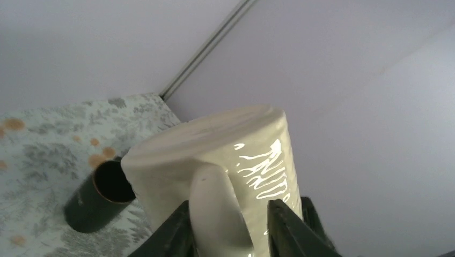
Input: From the camera, which is not to the right of the other, the mug near 215,163 or the black cup near 87,215?
Output: the black cup
Input: Adding atmospheric haze in post, where far objects fade toward gray, which of the mug near 215,163 or the black cup near 87,215 would keep more of its original color?
Output: the mug
Input: If this photo were rotated 90 degrees counterclockwise, would the mug near 215,163 be below or above the black cup near 87,215?
Output: above
